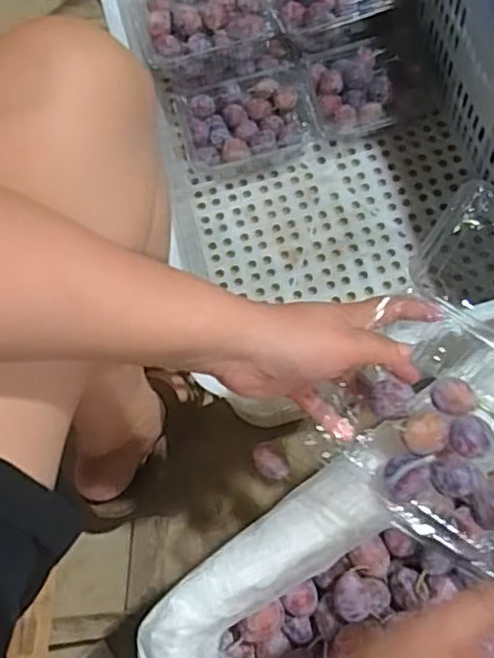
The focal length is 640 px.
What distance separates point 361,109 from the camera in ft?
2.686

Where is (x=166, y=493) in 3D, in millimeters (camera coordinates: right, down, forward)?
(-92, 191, 790)

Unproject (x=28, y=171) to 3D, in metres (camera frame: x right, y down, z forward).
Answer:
(-0.122, -0.089, 0.364)

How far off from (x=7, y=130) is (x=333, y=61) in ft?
2.046

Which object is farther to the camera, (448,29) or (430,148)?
(430,148)

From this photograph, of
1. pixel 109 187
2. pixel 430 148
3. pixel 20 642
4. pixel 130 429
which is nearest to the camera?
pixel 109 187

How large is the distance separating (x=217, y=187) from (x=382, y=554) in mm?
547

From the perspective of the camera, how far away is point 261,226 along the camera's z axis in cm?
86.8

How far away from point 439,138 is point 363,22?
18.8 centimetres

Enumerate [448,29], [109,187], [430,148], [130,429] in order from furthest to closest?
1. [430,148]
2. [448,29]
3. [130,429]
4. [109,187]

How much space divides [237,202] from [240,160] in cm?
7.0

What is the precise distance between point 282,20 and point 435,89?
0.731 feet

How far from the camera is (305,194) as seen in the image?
2.862 feet

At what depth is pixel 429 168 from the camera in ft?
2.783

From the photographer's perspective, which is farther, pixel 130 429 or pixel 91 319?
pixel 130 429

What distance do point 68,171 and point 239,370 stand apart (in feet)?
0.502

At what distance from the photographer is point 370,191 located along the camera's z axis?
862 millimetres

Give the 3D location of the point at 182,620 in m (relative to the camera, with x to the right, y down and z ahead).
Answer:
(-0.041, 0.189, 0.447)

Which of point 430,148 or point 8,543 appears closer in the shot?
point 8,543

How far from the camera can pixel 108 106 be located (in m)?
0.369

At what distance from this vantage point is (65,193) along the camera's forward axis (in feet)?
1.220

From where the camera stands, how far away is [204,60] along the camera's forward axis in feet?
2.685

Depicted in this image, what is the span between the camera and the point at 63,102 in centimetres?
36.4
